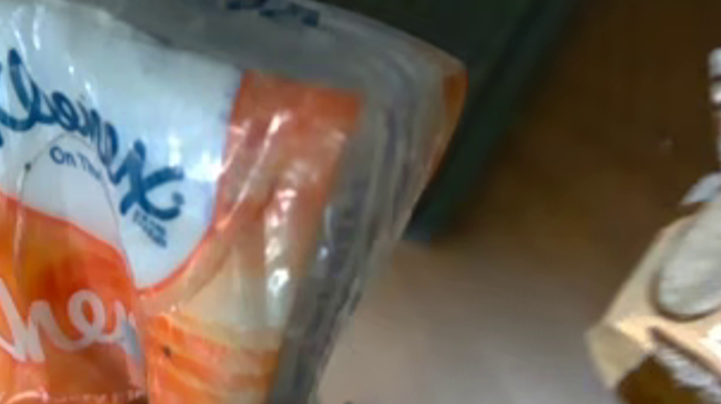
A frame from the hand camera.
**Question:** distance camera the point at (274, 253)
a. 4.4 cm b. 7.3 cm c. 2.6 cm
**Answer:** b. 7.3 cm

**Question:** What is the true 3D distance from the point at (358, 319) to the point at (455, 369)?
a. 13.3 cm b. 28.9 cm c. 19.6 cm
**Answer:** c. 19.6 cm

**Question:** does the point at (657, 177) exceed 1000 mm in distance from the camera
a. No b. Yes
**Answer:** a. No

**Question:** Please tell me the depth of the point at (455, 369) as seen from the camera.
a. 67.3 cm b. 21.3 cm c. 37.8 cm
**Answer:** a. 67.3 cm

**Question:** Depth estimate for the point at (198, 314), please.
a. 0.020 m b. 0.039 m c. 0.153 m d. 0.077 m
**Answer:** d. 0.077 m

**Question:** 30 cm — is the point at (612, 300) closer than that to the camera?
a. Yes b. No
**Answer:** b. No

